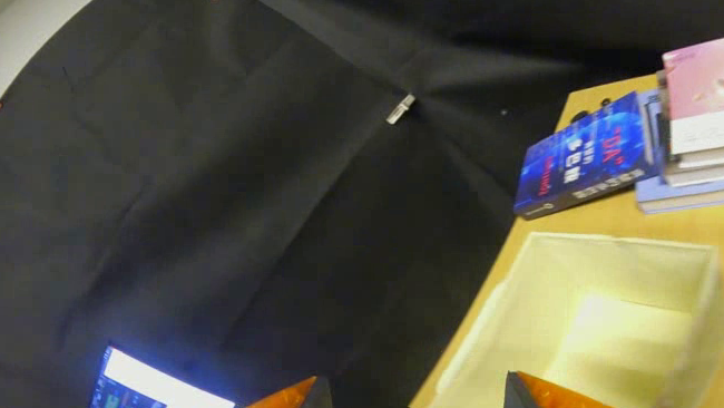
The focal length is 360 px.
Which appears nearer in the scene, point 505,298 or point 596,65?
point 505,298

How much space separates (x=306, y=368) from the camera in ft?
2.880

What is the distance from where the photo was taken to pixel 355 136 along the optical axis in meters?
1.034

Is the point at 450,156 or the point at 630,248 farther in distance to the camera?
the point at 450,156

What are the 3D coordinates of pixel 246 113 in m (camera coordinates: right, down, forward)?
(-0.328, -0.292, 0.964)

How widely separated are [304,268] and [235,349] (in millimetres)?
315

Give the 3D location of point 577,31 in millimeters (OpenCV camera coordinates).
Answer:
(439, -444, 605)

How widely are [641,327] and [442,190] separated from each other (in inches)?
31.22

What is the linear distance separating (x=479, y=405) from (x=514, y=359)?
7.1 centimetres

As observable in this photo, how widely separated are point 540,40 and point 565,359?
765 mm

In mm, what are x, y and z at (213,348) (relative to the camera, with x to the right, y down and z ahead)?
(-406, 417, 836)

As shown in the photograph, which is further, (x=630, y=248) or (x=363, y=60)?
(x=363, y=60)

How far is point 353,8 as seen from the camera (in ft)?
3.015

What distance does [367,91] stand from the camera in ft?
3.497

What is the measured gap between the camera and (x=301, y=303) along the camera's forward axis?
0.914 m

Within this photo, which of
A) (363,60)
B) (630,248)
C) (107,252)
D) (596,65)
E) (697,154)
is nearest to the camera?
(630,248)

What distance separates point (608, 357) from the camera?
32.0 centimetres

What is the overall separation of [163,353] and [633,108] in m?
1.199

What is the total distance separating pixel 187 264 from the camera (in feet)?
2.825

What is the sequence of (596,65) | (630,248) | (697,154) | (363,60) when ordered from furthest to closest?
1. (363,60)
2. (596,65)
3. (697,154)
4. (630,248)

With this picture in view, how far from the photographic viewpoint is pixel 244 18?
99.6cm

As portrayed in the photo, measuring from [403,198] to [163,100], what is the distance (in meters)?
0.783

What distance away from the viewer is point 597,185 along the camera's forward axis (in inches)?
18.00
